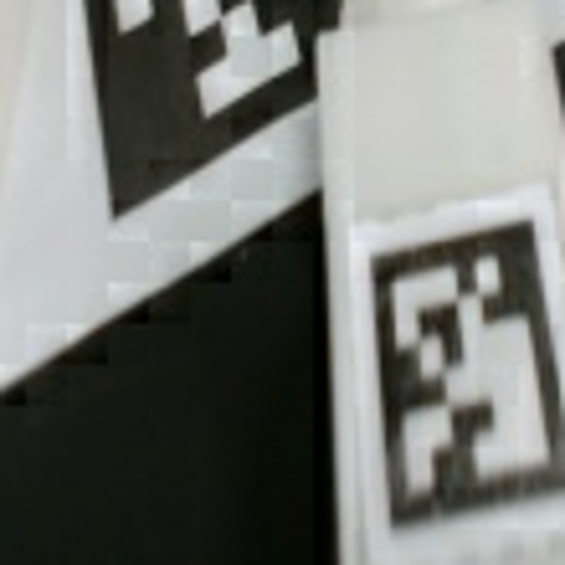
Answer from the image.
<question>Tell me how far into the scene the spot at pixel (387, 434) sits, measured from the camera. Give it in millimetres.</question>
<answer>88 millimeters</answer>
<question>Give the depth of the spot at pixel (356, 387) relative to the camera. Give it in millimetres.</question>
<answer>90 millimeters</answer>
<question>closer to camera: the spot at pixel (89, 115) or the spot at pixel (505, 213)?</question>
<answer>the spot at pixel (505, 213)</answer>
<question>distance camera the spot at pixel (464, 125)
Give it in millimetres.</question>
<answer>100 millimeters</answer>
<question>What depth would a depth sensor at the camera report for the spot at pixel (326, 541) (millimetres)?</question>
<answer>117 millimeters</answer>
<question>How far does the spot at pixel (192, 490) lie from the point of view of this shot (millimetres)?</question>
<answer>123 millimeters</answer>
